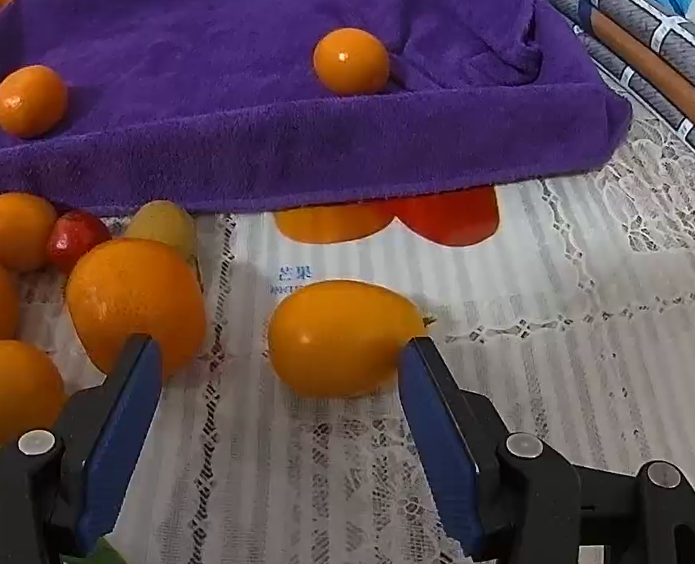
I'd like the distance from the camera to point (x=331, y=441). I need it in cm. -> It's roughly 13.5 centimetres from the lens.
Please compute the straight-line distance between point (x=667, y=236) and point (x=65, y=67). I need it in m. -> About 0.330 metres apart.
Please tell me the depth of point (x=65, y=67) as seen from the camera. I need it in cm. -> 25.2 centimetres, roughly.
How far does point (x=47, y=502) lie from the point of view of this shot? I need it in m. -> Estimated at 0.061 metres.
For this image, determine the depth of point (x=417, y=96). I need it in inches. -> Depth: 6.3 inches.
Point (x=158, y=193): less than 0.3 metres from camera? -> Yes.
